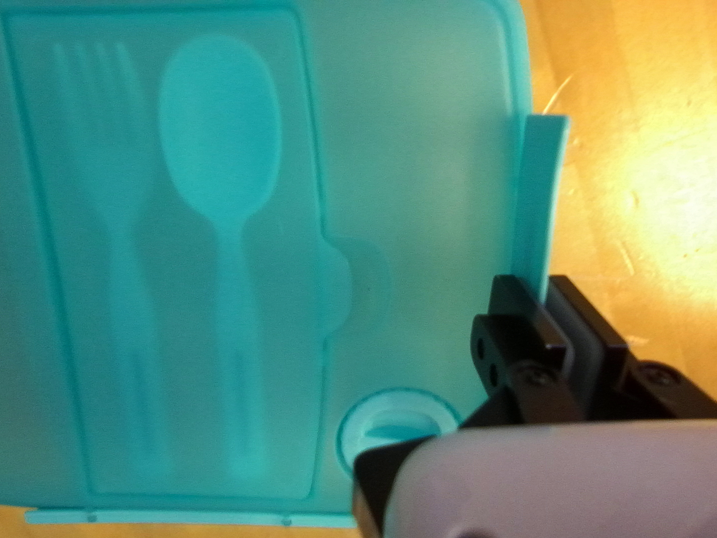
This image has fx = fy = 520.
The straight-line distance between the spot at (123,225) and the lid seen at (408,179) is 0.094 m.
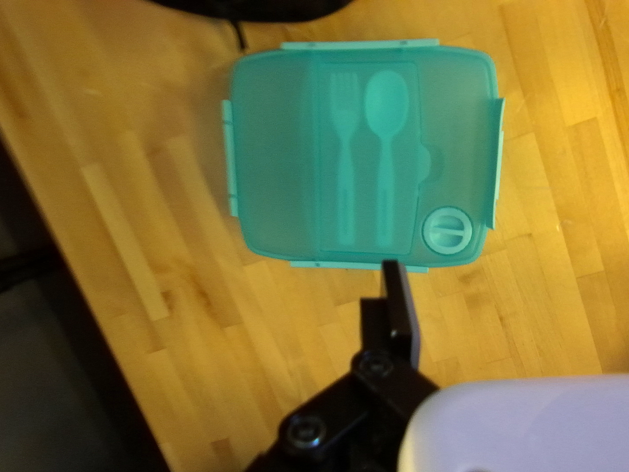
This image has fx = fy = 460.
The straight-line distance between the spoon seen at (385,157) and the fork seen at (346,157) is 0.034 m.
